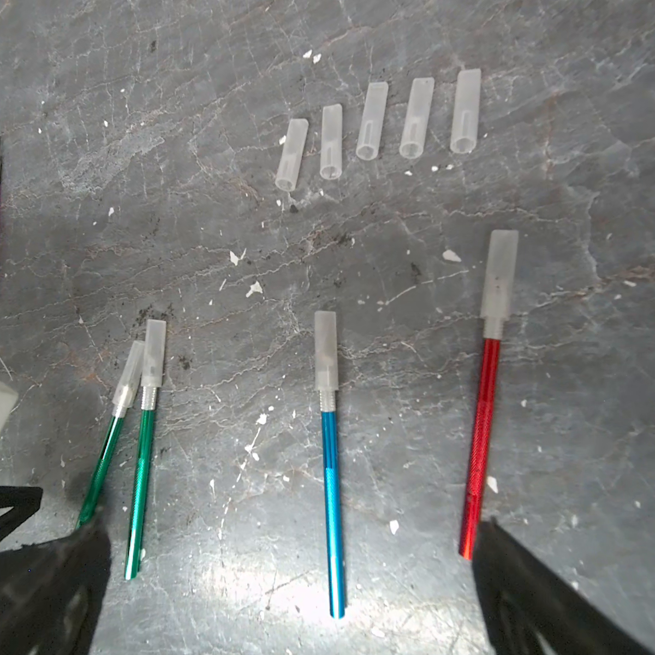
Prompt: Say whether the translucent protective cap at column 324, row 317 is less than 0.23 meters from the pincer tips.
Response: yes

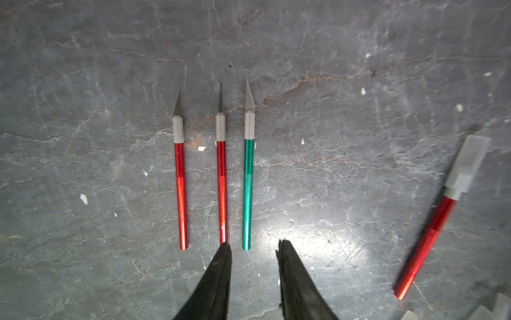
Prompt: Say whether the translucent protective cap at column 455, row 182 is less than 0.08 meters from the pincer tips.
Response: no

